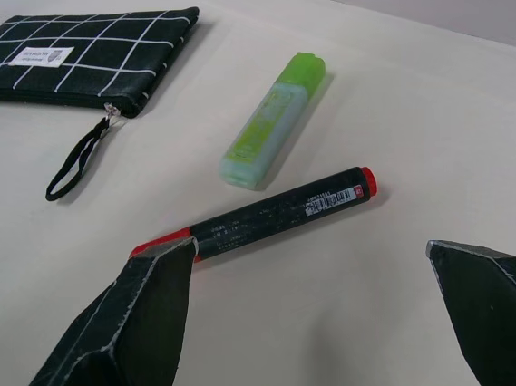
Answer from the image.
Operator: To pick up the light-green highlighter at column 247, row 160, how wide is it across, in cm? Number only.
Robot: 2.5
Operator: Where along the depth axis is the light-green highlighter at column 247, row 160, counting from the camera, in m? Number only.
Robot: 0.199
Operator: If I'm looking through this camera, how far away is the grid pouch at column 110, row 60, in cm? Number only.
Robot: 27.4
